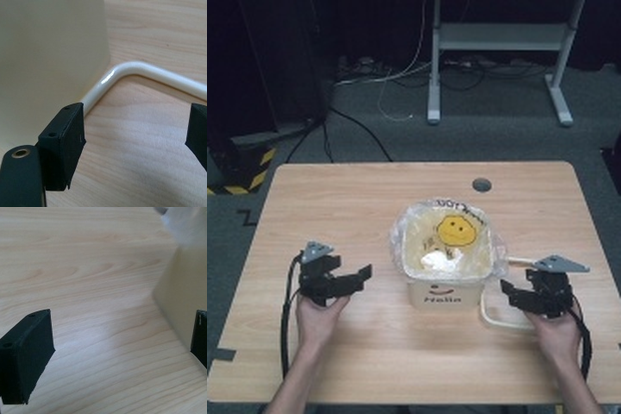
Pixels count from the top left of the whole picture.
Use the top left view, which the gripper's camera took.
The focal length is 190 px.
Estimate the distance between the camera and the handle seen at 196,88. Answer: 6.3 inches
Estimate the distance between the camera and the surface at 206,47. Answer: 7.5 inches
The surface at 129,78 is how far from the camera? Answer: 7.3 inches
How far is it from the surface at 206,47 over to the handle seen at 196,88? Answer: 2.5 inches
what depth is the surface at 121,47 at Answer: 8.3 inches
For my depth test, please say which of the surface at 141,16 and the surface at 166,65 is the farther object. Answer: the surface at 141,16
